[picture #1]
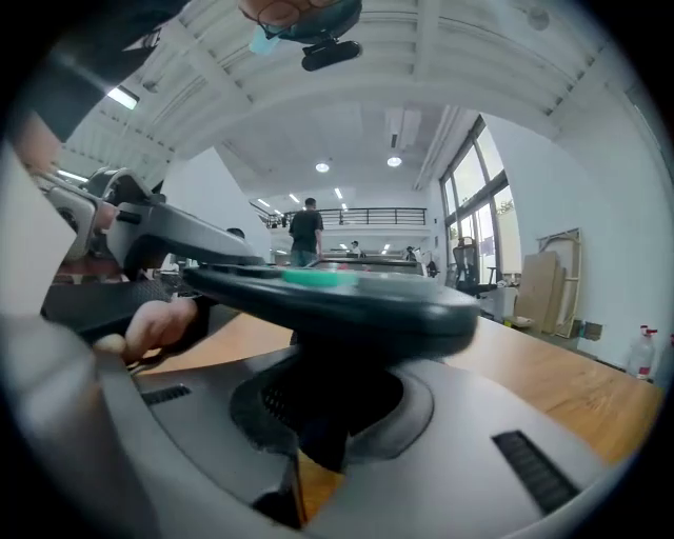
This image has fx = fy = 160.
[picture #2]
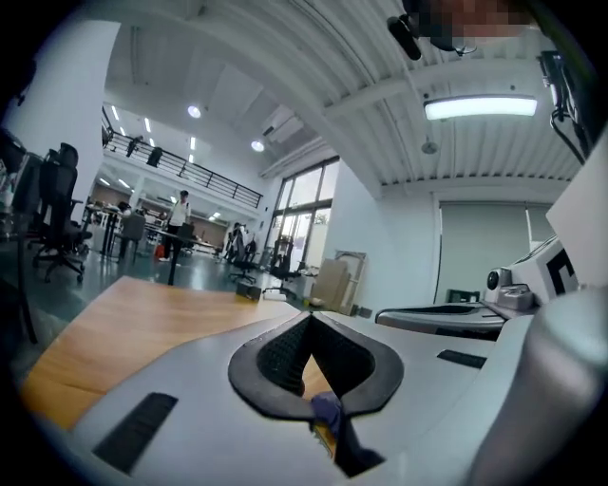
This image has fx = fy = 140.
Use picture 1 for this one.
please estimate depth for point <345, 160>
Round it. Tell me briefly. 5.9 metres, roughly.
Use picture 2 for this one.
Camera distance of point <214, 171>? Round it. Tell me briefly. Roughly 5.2 metres.
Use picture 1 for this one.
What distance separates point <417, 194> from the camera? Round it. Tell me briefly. Depth: 6.2 metres.
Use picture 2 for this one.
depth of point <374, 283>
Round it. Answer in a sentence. It's about 2.5 metres away.
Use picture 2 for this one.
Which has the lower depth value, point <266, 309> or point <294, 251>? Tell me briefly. Point <266, 309>, by the look of it.
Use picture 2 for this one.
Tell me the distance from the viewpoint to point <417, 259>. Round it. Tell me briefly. About 2.1 metres.
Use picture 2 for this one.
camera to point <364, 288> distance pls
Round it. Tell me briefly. 2.6 metres or so.
